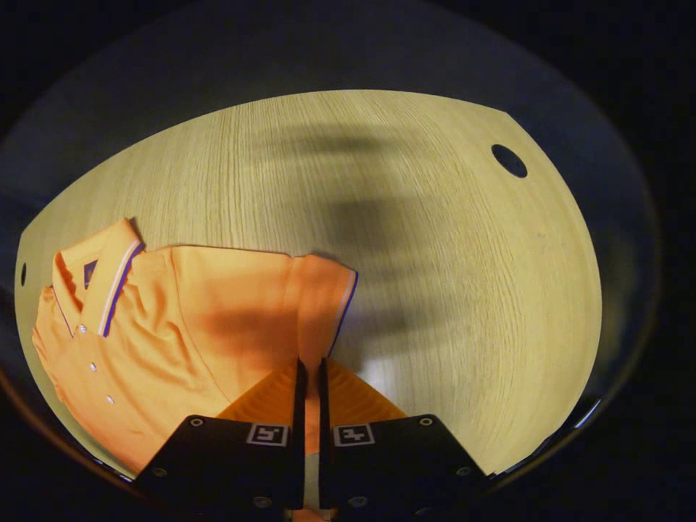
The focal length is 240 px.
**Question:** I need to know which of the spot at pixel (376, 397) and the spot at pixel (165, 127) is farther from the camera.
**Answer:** spot at pixel (165, 127)

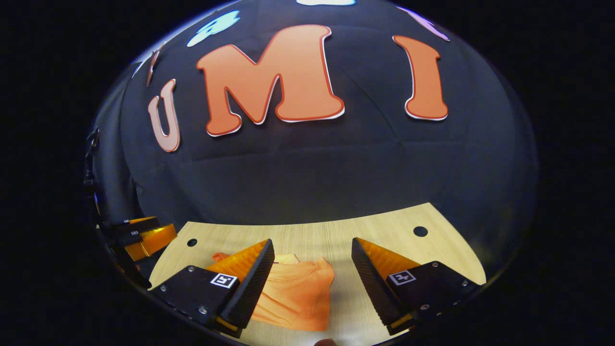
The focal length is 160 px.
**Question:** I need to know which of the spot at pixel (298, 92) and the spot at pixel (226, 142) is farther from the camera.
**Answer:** spot at pixel (226, 142)

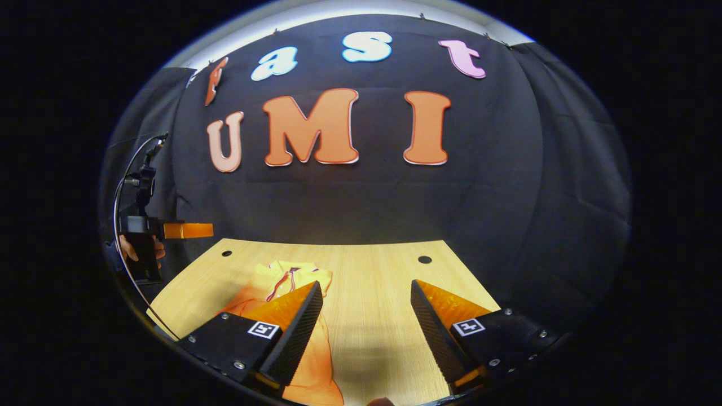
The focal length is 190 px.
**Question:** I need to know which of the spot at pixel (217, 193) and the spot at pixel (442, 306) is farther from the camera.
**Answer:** spot at pixel (217, 193)

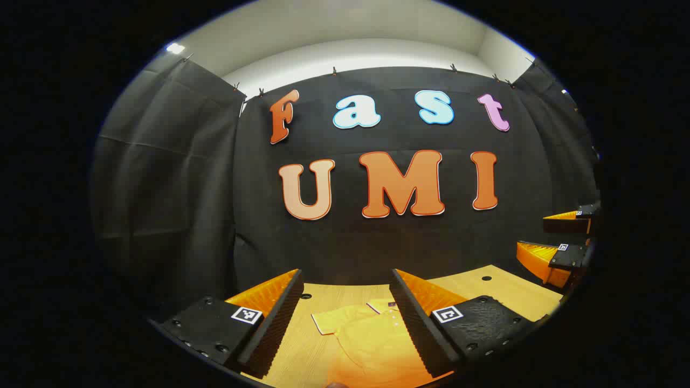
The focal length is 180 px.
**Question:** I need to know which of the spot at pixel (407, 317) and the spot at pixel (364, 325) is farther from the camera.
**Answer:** spot at pixel (364, 325)

